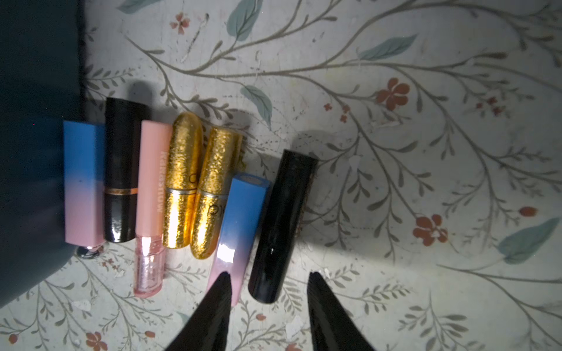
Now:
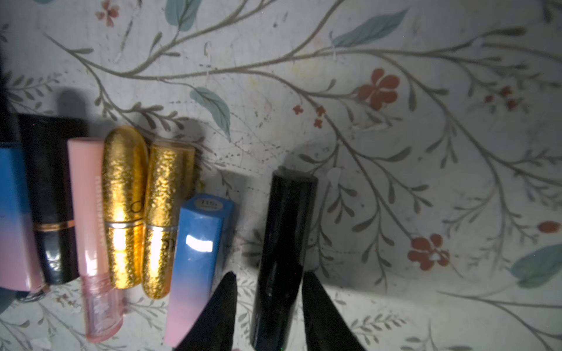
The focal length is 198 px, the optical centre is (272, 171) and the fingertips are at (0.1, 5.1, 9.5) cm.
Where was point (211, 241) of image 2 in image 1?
[256, 207]
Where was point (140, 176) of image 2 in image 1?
[197, 153]
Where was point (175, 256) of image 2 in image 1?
[223, 220]
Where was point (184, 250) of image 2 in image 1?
[232, 215]
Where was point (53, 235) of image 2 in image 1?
[120, 199]
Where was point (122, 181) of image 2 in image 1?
[185, 156]
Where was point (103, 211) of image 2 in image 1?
[165, 180]
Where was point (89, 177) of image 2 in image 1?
[156, 152]
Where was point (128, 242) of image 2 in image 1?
[183, 208]
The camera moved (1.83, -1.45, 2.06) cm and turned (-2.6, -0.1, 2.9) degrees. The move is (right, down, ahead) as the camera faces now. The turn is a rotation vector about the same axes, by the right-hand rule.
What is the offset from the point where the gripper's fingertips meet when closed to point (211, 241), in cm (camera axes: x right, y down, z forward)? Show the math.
Same point in image 1: (256, 207)
Lens distortion: small
Without the rotation = (256, 207) rotated by (2.6, 0.1, -2.9) degrees = (258, 199)
Disparity in x = 258 - 211 = 47 px
Pixels from centre = 258 - 272 = -14 px
Depth = (focal length × move right - pixels from centre × move ahead) / disparity = (198 × 1.83 - (-14) × 2.06) / 47 = (362.34 - (-28.84)) / 47 = 391.18 / 47 = 8.3 cm
Right of the camera ≈ -2.6 cm
Down from the camera ≈ 2.7 cm
From the fingertips = (right, down, depth) - fingertips = (-2.6, 2.7, 8.3) - (0.1, 5.1, 9.5) = (-2.7, -2.4, -1.2) cm
Between the fingers? no
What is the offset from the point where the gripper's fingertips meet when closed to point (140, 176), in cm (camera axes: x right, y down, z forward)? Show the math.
Same point in image 1: (197, 153)
Lens distortion: small
Without the rotation = (197, 153) rotated by (2.6, 0.1, -2.9) degrees = (196, 148)
Disparity in x = 196 - 140 = 56 px
Pixels from centre = 196 - 272 = -76 px
Depth = (focal length × move right - pixels from centre × move ahead) / disparity = (198 × 1.83 - (-76) × 2.06) / 56 = (362.34 - (-156.56)) / 56 = 518.9 / 56 = 9.3 cm
Right of the camera = (x - centre x) × depth / focal length = (140 - 272) × 9.3 / 198 = -6.2 cm
Down from the camera = (y - centre y) × depth / focal length = (176 - 171) × 9.3 / 198 = 0.2 cm
From the fingertips = (right, down, depth) - fingertips = (-6.2, 0.2, 9.3) - (0.1, 5.1, 9.5) = (-6.3, -4.9, -0.2) cm
Between the fingers? no
